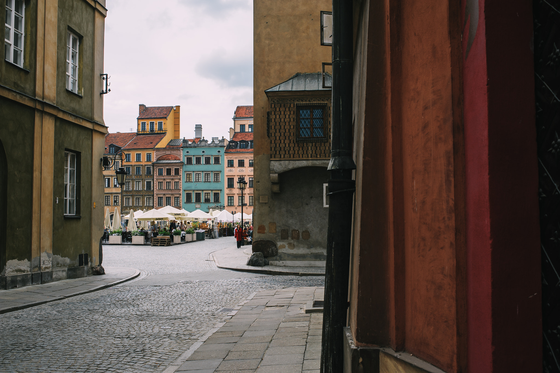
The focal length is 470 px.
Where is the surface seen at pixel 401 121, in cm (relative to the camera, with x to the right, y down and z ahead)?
(94, -50, 362)

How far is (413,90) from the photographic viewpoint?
11.2 ft

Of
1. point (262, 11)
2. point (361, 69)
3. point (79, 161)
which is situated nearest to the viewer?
point (361, 69)

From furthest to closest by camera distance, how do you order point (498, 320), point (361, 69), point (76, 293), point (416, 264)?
point (76, 293)
point (361, 69)
point (416, 264)
point (498, 320)

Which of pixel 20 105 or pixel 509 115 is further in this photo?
pixel 20 105

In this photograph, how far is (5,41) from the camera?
1159 cm

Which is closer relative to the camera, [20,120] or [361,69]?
[361,69]

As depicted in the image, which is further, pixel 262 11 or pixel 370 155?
pixel 262 11

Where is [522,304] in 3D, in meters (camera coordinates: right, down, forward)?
(1.17, 0.57, 2.27)

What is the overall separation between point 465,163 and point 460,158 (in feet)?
0.24

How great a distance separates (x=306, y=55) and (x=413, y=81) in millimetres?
16222

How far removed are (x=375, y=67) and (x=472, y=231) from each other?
1.69 m

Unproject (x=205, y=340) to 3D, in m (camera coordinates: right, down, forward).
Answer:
(-1.04, 2.16, 6.59)

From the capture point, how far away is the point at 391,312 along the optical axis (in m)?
3.58

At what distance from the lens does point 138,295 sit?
36.8 ft

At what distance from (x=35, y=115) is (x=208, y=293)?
6673 millimetres

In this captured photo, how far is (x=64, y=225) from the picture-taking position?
13.8 meters

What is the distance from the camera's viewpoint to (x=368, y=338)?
3643 millimetres

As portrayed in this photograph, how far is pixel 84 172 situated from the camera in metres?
14.9

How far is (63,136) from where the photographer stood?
13906mm

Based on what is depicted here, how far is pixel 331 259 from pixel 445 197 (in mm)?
1180

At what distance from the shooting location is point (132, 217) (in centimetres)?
3947

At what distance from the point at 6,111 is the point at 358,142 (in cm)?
1059
